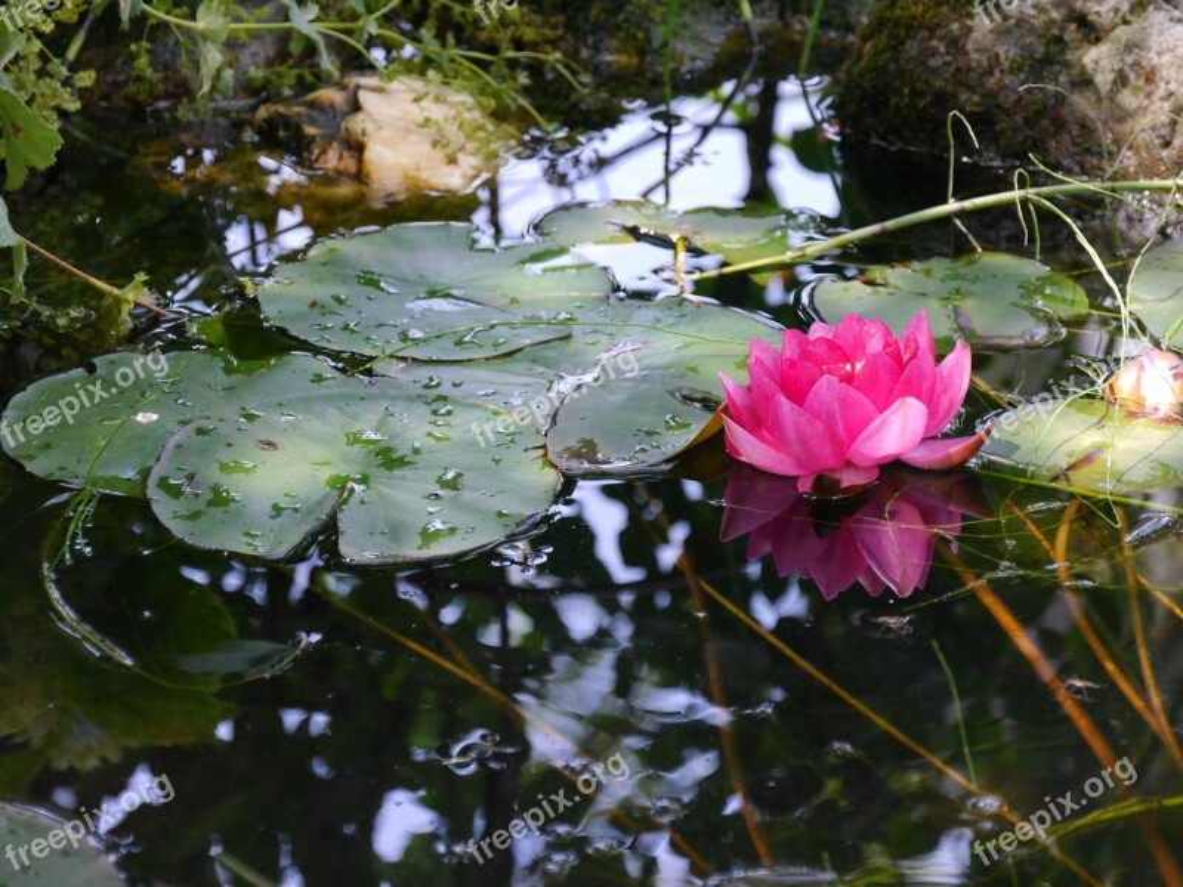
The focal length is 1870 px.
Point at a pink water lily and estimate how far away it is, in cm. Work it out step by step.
Pixel: (849, 405)
Opposite edges: (725, 417), (967, 388)
Size in the image = √((967 − 725)² + (417 − 388)²) = 244 px
Real size ≈ 11.5 cm
Depth = focal length × real size ÷ size in the image = 1870 × 11.5 ÷ 244 = 88.1 cm
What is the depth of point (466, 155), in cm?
134.5
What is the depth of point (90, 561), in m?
0.85
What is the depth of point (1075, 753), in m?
0.75
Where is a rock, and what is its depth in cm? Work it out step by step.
Pixel: (391, 136)
Opposite edges: (255, 119), (506, 148)
Size in the image = √((506 − 255)² + (148 − 119)²) = 253 px
Real size ≈ 18.3 cm
Depth = focal length × real size ÷ size in the image = 1870 × 18.3 ÷ 253 = 135.3 cm
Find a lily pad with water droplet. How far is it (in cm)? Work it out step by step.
Pixel: (349, 476)
Opposite edges: (148, 479), (556, 476)
Size in the image = √((556 − 148)² + (479 − 476)²) = 408 px
Real size ≈ 19.0 cm
Depth = focal length × real size ÷ size in the image = 1870 × 19.0 ÷ 408 = 87.1 cm
